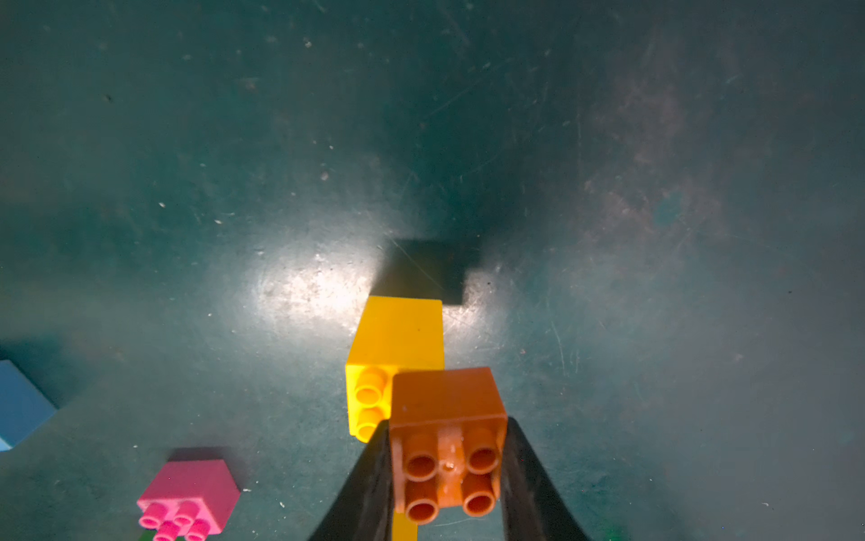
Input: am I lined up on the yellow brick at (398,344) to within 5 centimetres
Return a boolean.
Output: true
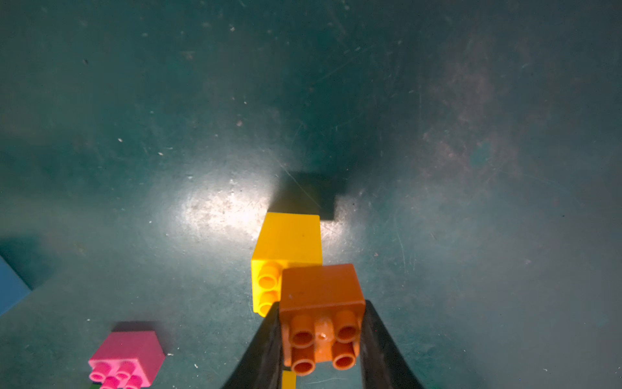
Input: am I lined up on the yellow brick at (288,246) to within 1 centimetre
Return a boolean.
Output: false
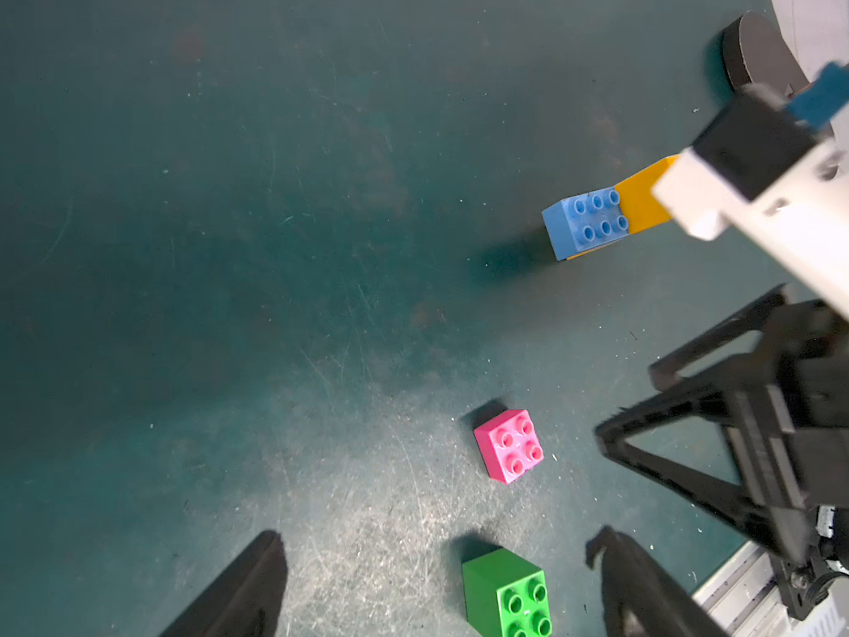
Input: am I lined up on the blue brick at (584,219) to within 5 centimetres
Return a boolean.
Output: false
